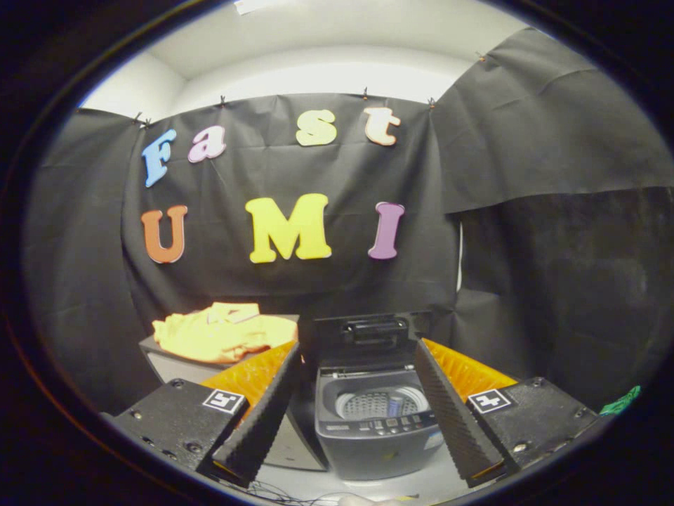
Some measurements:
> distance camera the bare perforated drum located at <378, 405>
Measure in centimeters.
The camera is 55.0 cm from the bare perforated drum located at <378, 405>.
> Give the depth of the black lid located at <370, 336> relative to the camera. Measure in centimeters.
It's 61.4 cm away.
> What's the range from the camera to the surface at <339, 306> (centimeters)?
It's roughly 101.7 cm from the lens.
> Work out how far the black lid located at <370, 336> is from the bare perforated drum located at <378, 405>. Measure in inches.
roughly 11.2 in
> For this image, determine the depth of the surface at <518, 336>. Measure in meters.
The depth is 0.573 m.
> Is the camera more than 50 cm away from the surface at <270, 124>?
Yep
